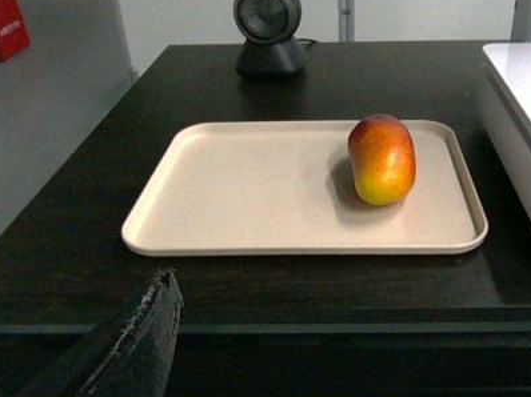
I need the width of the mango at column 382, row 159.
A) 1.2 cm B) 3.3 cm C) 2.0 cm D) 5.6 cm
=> D) 5.6 cm
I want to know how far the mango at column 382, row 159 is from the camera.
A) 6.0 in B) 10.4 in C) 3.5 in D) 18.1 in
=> D) 18.1 in
